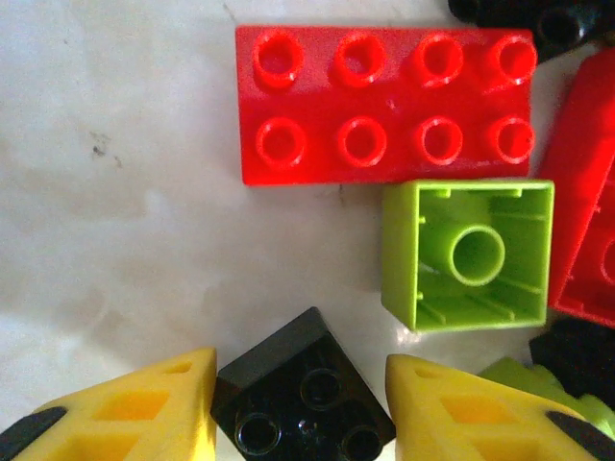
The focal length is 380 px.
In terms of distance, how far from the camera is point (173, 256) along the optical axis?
94 millimetres

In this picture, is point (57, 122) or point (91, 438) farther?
point (57, 122)

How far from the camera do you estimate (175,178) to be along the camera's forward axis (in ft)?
0.302

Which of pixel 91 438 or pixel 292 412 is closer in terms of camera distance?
pixel 91 438

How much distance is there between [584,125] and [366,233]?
0.058 meters

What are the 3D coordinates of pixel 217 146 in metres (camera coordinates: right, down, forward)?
(-0.020, -0.021, 0.093)

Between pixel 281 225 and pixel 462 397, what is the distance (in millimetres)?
55

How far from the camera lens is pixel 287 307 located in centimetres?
9.9

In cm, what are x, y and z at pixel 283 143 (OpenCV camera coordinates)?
(-0.3, -1.7, 7.3)

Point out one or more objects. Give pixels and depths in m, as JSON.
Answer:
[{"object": "black brick", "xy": [289, 370], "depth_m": 0.080}, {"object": "red eight-stud brick", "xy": [384, 103], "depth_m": 0.074}]

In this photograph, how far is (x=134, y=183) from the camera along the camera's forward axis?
0.091 metres

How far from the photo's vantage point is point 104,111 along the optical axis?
89mm

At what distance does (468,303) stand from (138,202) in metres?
0.083

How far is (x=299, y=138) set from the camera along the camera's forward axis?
2.82 inches

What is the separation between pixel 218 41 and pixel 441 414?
0.092 meters

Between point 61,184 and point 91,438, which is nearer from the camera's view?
point 91,438

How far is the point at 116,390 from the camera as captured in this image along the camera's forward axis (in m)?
0.071

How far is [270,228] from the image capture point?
0.096m
